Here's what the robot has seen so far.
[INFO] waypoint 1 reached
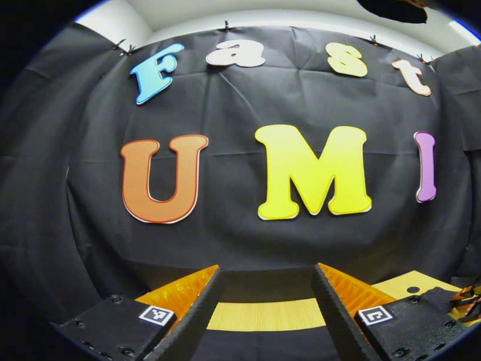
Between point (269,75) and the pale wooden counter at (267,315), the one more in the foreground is the pale wooden counter at (267,315).
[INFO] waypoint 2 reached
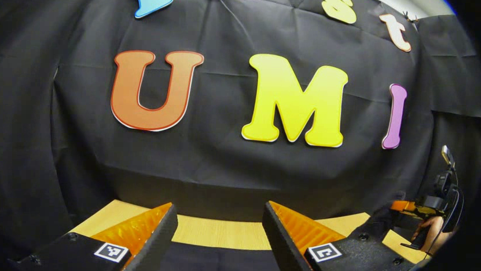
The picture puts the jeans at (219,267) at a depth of 41.6 centimetres.
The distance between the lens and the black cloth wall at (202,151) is 59.1 centimetres.
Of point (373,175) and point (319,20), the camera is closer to point (319,20).
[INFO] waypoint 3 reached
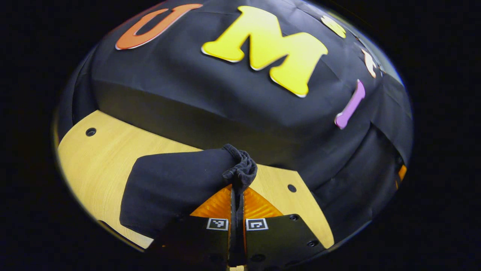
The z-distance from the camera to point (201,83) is 27.5 centimetres.
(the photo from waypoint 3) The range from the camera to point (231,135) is 38.4 centimetres.
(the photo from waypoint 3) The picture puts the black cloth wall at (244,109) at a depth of 32.9 centimetres.
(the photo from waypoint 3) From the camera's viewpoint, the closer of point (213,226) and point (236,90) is point (213,226).
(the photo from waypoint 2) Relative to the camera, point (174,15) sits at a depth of 53.4 centimetres.
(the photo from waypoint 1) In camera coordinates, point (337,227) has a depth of 51.9 centimetres.
